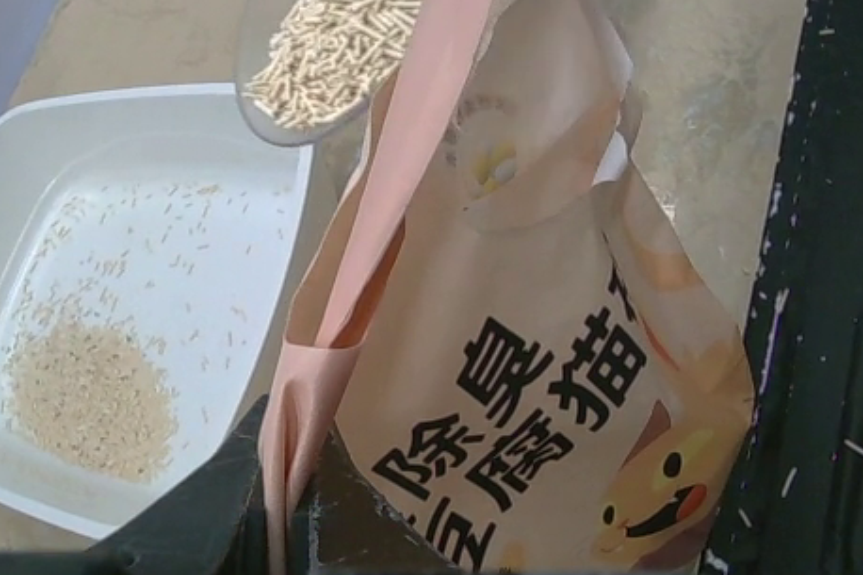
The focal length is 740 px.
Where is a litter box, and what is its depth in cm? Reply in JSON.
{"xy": [153, 178], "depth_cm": 57.8}
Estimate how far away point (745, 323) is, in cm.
33.2
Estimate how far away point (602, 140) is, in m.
0.182
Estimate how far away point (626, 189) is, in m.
0.192
